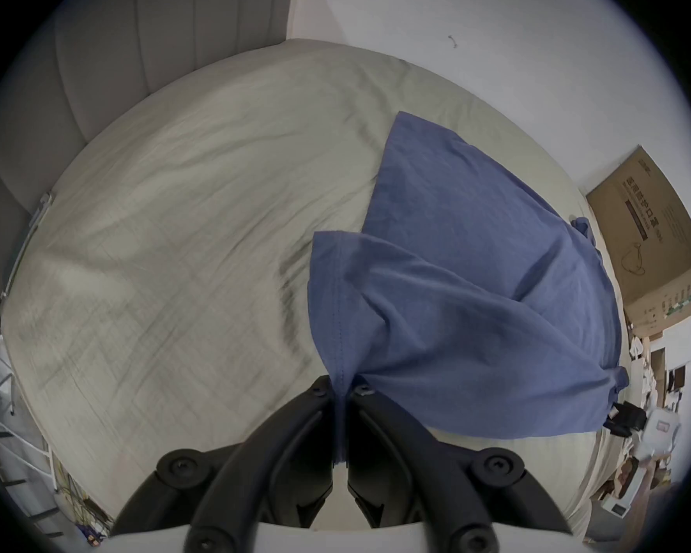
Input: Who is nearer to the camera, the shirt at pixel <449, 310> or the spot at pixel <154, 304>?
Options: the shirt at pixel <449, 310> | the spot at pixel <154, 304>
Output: the spot at pixel <154, 304>
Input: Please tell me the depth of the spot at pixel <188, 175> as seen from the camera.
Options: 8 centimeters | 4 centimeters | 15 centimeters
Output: 15 centimeters
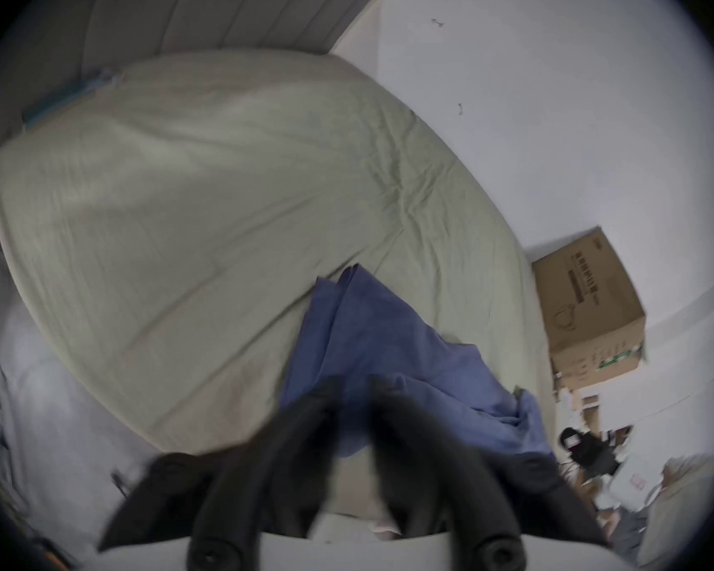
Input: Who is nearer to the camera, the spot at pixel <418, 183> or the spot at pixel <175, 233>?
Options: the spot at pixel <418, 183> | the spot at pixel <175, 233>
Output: the spot at pixel <175, 233>
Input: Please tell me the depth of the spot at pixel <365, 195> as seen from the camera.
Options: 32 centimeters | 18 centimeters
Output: 32 centimeters
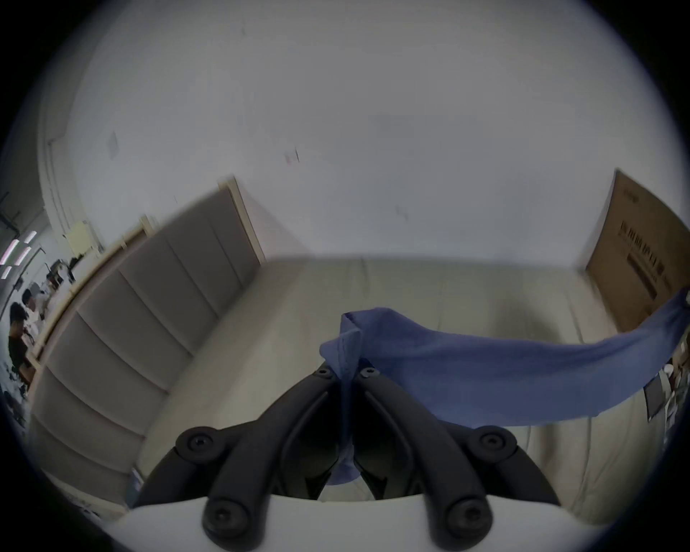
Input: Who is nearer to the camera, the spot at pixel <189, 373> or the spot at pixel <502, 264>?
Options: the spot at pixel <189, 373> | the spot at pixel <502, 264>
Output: the spot at pixel <189, 373>
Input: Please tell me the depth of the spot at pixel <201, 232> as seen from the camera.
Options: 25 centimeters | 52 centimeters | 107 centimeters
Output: 52 centimeters
